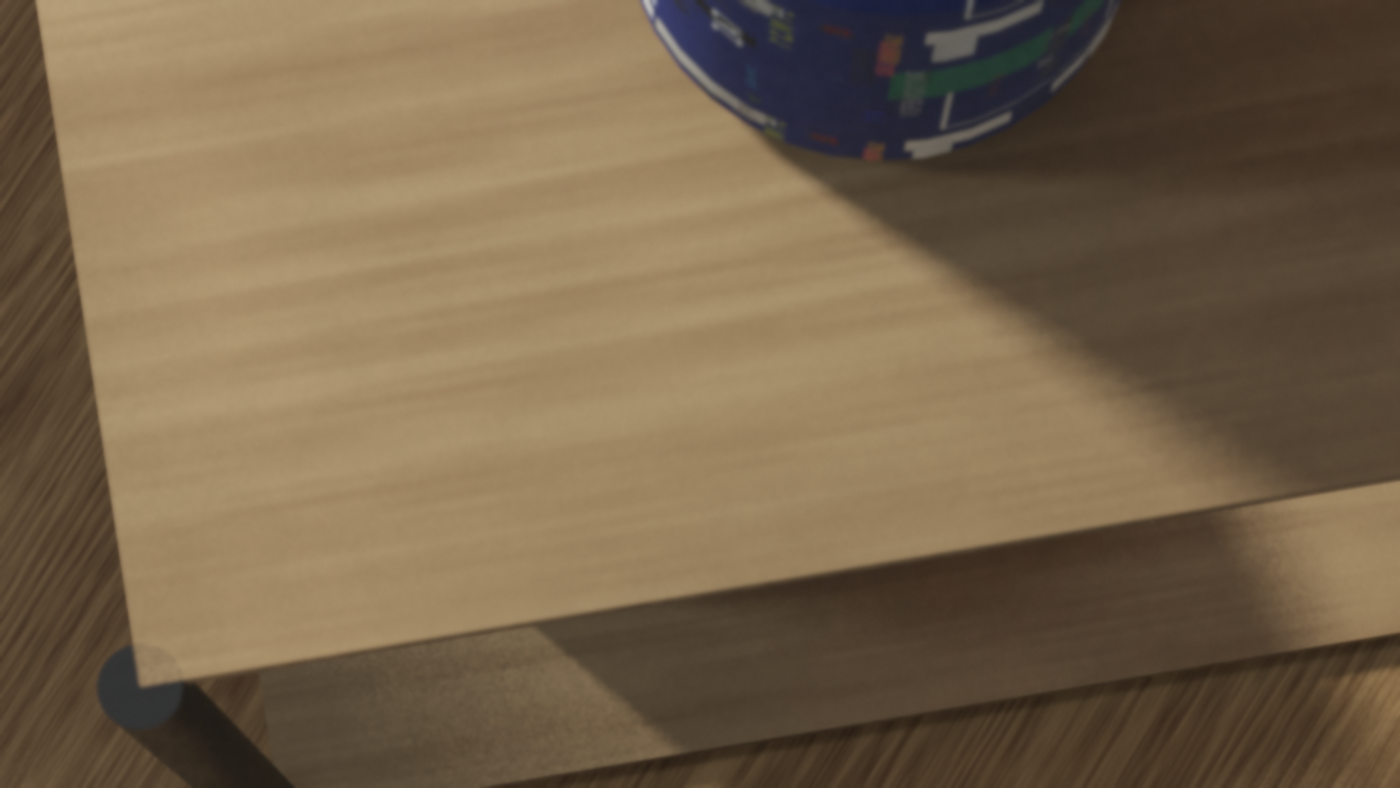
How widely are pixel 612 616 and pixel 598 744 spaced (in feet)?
0.075

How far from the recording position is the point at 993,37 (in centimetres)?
60.1

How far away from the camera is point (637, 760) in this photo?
0.882 m

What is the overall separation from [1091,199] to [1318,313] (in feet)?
0.111

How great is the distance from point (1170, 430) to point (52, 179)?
30.5 cm

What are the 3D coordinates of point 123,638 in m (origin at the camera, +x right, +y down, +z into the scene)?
(-0.103, 0.044, 0.891)

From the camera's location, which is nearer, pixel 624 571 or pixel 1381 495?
pixel 624 571

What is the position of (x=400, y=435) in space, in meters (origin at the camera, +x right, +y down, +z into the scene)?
(-0.040, 0.006, 0.662)

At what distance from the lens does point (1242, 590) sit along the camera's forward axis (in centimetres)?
88.7

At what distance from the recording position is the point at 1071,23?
0.619 m

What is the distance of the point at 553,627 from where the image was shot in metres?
0.886

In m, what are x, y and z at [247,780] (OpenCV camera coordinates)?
(-0.069, 0.059, 0.762)

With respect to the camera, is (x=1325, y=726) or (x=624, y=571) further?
(x=1325, y=726)

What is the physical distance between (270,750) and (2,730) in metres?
0.048

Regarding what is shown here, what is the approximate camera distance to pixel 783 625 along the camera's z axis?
886 millimetres

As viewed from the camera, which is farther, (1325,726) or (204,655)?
(1325,726)

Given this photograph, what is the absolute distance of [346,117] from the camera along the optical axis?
2.196 feet

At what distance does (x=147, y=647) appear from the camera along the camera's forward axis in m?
0.658

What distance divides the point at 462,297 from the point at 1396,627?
0.903 ft

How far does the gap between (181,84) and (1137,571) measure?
0.895 ft

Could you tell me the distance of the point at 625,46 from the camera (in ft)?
2.201
